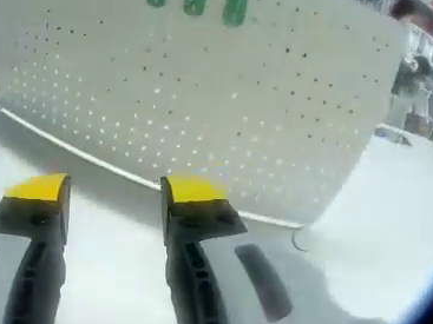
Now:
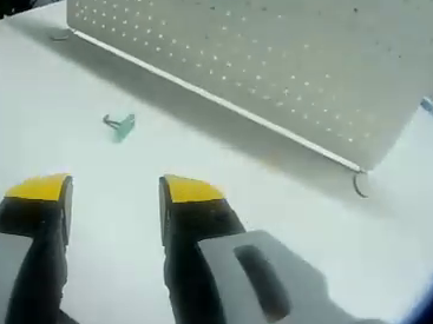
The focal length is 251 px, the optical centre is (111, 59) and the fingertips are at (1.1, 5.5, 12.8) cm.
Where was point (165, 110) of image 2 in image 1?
[84, 191]
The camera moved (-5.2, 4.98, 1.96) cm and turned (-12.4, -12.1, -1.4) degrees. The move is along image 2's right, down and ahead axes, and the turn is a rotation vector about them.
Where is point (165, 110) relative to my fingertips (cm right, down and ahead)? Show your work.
Match in image 1: (84, 191)
Lens distortion: too large to triangulate
Depth by eye ~ 37.5 cm
Right of the camera ~ 8.3 cm
Down from the camera ~ 7.8 cm
From the fingertips = (right, down, depth) - fingertips = (8.3, 7.8, 37.5) - (1.1, 5.5, 12.8) = (7.2, 2.3, 24.7) cm
Would the fingertips close on that exact spot? no
